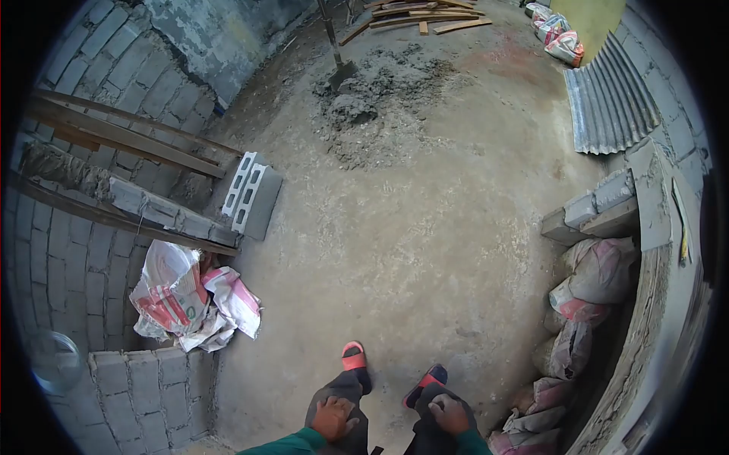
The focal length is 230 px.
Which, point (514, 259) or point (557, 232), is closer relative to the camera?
point (557, 232)

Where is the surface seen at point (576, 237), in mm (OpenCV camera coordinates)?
(1013, 39, 746)

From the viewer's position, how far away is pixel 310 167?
4.384 feet

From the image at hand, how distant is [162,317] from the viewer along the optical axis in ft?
3.176

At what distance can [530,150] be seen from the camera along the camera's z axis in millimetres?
1085

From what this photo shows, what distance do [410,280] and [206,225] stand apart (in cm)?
108.7

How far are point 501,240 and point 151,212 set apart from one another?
162.2cm

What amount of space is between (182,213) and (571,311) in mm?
1866

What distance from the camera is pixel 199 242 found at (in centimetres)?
98.9

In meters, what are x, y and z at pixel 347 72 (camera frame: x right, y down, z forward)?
(-0.094, -1.026, 1.267)

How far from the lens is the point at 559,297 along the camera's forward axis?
743mm

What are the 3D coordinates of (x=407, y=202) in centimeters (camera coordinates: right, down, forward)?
(22.8, -13.6, 115.8)

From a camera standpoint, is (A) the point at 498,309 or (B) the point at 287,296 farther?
(B) the point at 287,296

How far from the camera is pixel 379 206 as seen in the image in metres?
1.180

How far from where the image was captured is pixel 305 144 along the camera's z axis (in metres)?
1.394

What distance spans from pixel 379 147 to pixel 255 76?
173.9cm

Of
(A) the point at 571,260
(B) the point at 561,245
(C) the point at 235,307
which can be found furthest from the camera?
(C) the point at 235,307

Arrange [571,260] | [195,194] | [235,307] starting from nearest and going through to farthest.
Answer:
[571,260] < [235,307] < [195,194]

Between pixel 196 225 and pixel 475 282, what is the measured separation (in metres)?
1.407

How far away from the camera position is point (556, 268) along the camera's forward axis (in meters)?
0.887

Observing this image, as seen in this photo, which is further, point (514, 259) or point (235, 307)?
point (235, 307)

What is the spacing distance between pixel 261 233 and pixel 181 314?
0.715 meters

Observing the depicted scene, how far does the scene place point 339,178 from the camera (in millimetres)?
1280
